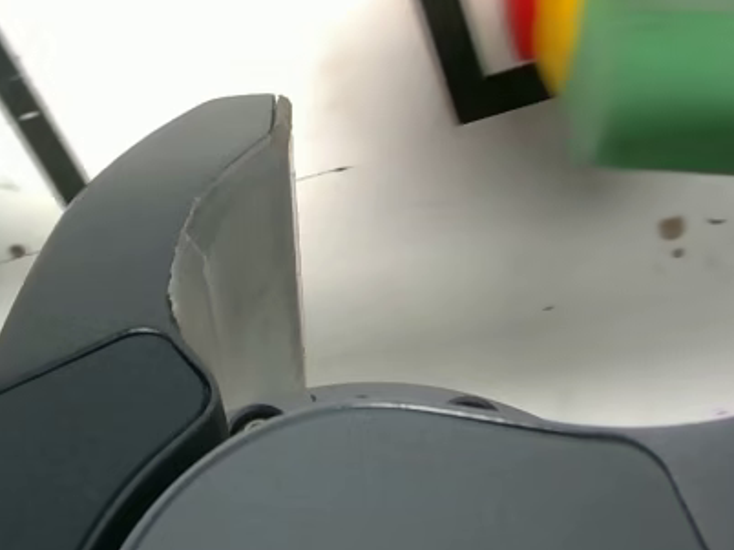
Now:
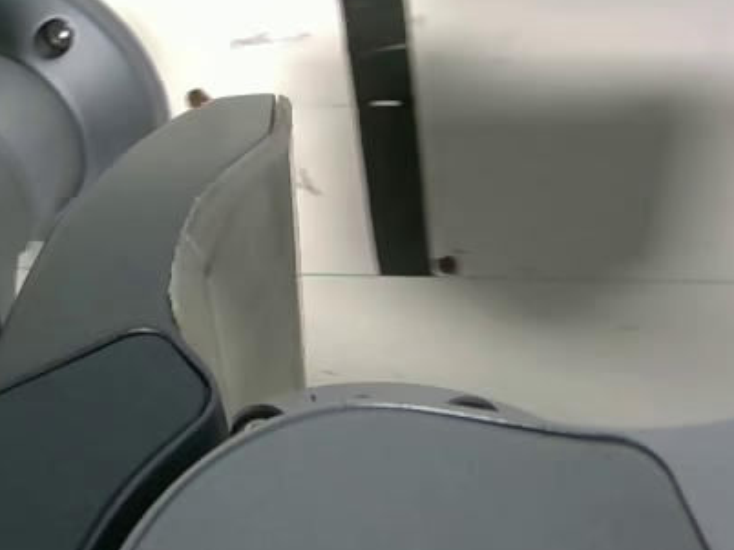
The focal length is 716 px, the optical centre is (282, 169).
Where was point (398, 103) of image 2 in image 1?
[36, 113]
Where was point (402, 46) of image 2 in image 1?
[17, 77]
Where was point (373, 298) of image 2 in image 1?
hidden
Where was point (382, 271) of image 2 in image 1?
hidden
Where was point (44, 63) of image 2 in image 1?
out of view
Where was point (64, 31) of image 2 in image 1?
out of view
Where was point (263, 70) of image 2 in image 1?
out of view
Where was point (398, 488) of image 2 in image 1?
on the gripper
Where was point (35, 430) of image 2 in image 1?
on the gripper
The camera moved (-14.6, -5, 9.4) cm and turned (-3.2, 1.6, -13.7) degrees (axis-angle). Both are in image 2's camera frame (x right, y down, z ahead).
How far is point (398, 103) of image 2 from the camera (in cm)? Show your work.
Match in image 1: (36, 113)
Lens distortion: small
With the camera's turn undone = (36, 113) rotated by (3.2, -1.6, 13.7) degrees = (37, 12)
Shift in x = 37 - 398 = -361 px
Pixels from centre = 37 - 282 = -245 px
Depth = (focal length * move right - pixels from centre * move ahead) / shift = (716 * (-14.6) - (-245) * 9.4) / (-361) = (-10453.6 - (-2303)) / (-361) = -8150.6 / (-361) = 22.6 cm
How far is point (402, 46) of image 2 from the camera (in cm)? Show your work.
Match in image 1: (17, 77)
Lens distortion: small
With the camera's turn undone = (17, 77) rotated by (3.2, -1.6, 13.7) degrees = (26, -29)
Shift in x = 26 - 402 = -376 px
Pixels from centre = 26 - 282 = -256 px
Depth = (focal length * move right - pixels from centre * move ahead) / shift = (716 * (-14.6) - (-256) * 9.4) / (-376) = (-10453.6 - (-2406.4)) / (-376) = -8047.2 / (-376) = 21.4 cm
